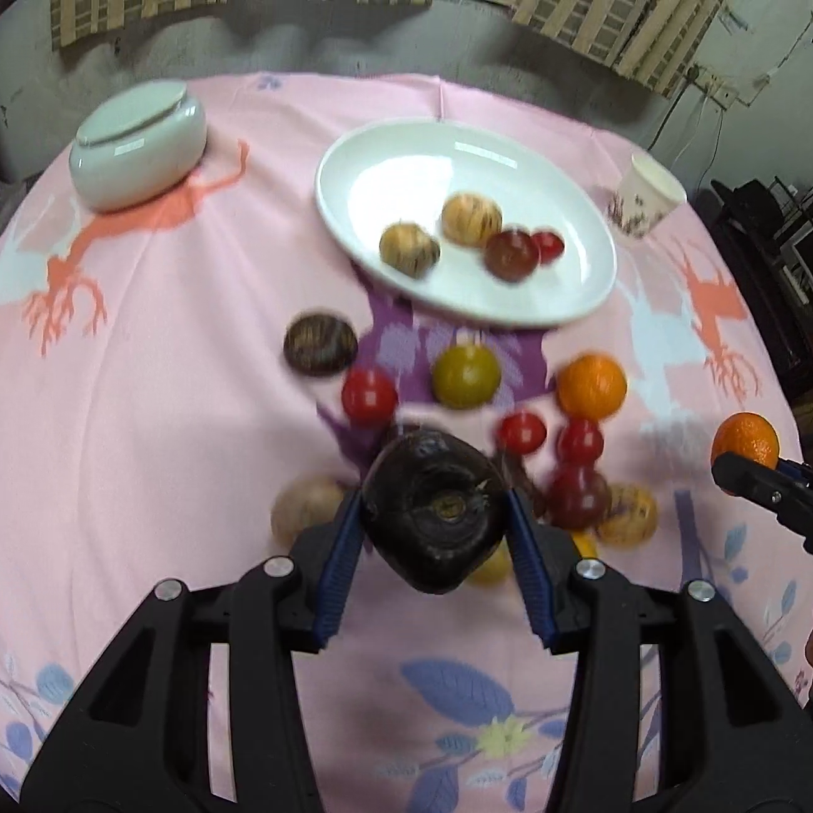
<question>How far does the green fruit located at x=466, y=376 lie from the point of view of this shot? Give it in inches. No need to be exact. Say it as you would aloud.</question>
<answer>Eight inches.</answer>
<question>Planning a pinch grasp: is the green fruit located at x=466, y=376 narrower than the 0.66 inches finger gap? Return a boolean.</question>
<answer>False</answer>
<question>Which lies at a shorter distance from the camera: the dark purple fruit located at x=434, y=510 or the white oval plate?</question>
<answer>The dark purple fruit.</answer>
